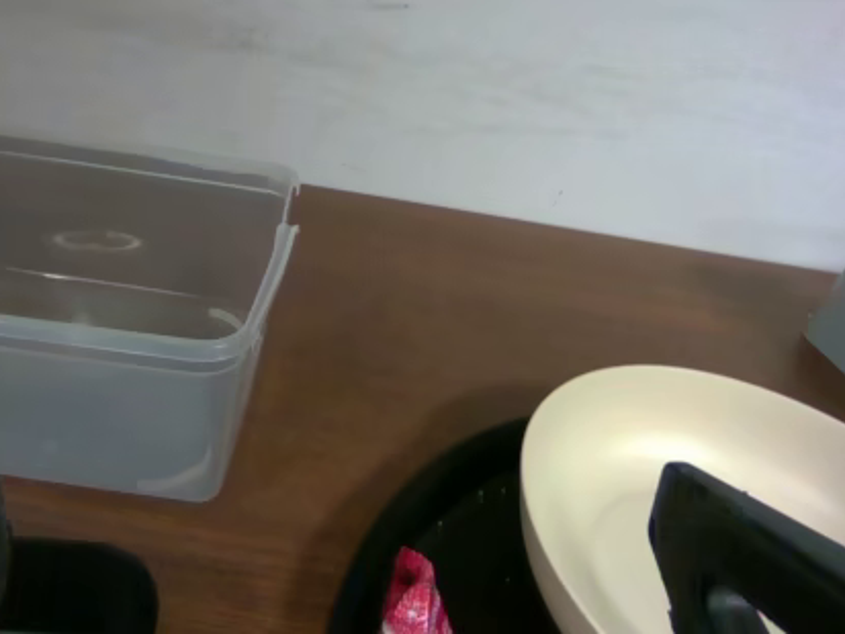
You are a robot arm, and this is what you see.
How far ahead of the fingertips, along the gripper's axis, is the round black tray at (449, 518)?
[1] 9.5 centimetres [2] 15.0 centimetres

2

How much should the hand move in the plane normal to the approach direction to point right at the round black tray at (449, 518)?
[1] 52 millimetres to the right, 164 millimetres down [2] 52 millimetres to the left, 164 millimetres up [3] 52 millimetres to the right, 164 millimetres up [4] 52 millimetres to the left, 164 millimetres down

1

